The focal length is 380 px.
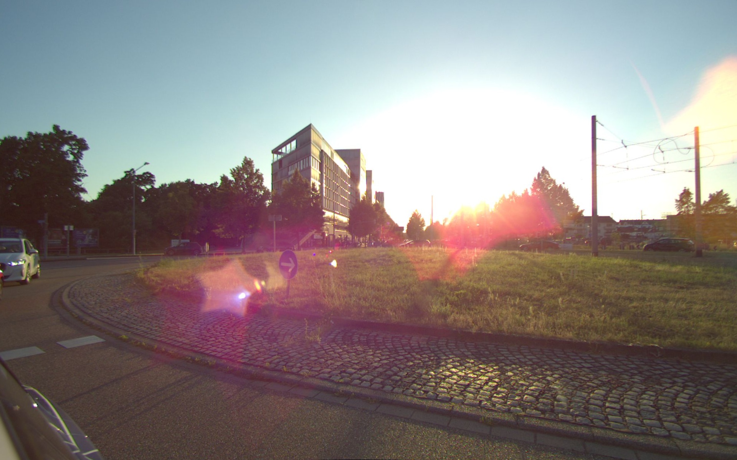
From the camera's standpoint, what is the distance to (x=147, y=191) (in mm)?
76618

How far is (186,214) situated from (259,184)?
455 inches

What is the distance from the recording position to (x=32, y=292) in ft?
36.4

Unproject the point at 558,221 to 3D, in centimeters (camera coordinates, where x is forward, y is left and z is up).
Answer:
(6813, -3488, 129)

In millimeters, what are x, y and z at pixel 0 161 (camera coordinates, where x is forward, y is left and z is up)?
(46857, 44254, 7963)

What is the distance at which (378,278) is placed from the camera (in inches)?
398

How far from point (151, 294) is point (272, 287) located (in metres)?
3.02

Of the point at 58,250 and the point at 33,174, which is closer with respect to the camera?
the point at 33,174

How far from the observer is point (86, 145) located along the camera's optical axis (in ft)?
166

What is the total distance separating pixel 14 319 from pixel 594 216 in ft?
86.4

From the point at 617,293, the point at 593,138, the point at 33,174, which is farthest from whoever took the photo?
the point at 33,174

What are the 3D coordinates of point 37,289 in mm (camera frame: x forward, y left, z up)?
(12032, 10220, -1846)

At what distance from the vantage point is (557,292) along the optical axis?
761cm

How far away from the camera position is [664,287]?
331 inches

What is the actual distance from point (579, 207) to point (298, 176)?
166 feet

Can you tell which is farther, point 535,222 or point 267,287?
point 535,222

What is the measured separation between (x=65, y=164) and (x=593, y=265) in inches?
2532

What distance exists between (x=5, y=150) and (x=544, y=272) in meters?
62.4

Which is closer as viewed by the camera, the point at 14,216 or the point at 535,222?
the point at 14,216

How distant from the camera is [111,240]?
185 feet

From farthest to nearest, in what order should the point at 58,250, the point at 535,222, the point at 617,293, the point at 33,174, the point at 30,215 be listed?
the point at 535,222 > the point at 58,250 > the point at 30,215 > the point at 33,174 > the point at 617,293

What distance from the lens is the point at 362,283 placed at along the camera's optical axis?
9341 millimetres

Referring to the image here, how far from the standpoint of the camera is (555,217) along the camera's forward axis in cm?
7073
